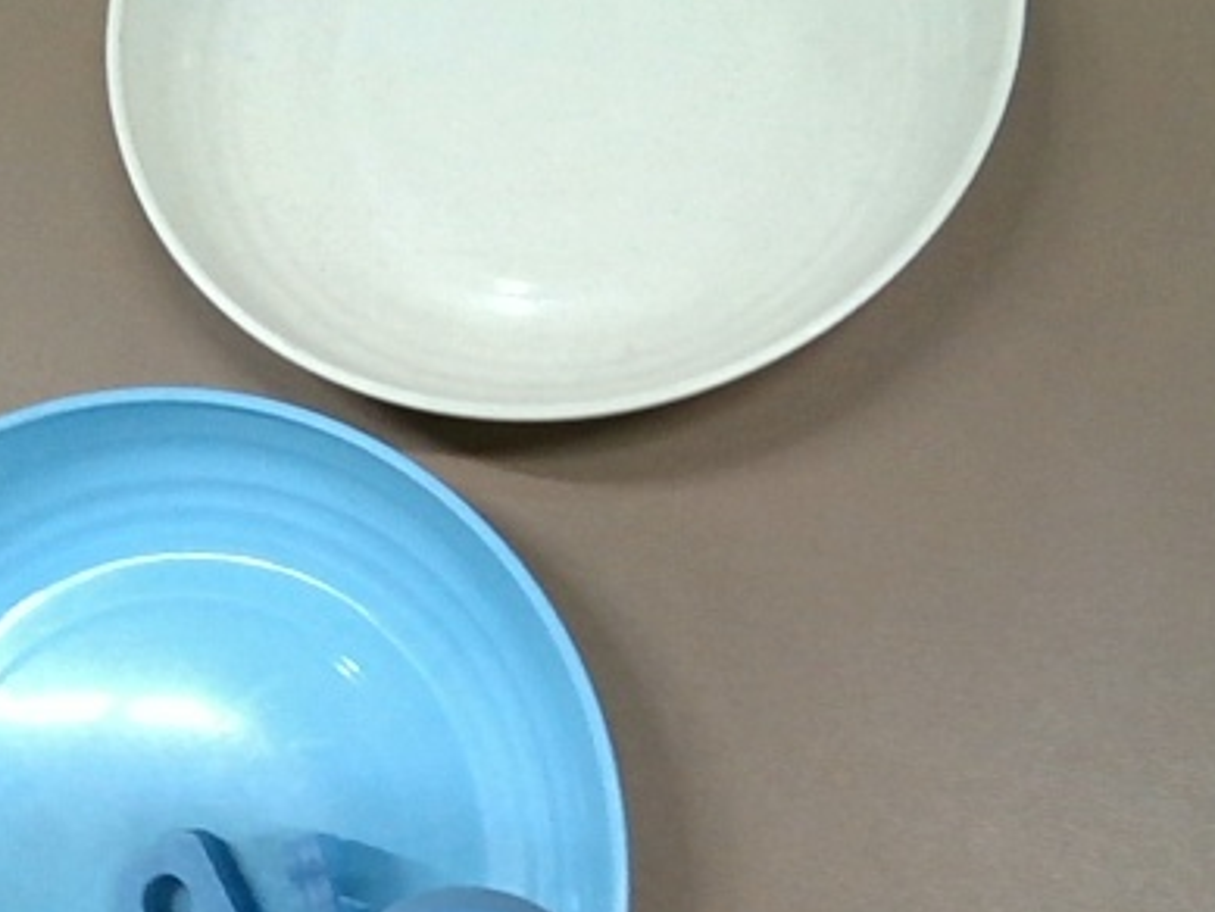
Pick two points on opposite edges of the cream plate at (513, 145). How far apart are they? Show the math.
Physical size: about 18.3 cm
Opposite edges: (123, 145), (988, 145)
Size in the image = 988 - 123 = 865 px
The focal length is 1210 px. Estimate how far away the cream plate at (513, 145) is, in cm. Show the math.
Depth = focal length * physical size / size in the image = 1210 * 18.3 / 865 = 25.6 cm
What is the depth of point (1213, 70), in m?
0.267
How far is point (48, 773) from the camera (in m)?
0.260
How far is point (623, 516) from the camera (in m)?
0.263
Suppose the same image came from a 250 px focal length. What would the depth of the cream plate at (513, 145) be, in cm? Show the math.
Depth = focal length * physical size / size in the image = 250 * 18.3 / 865 = 5.3 cm
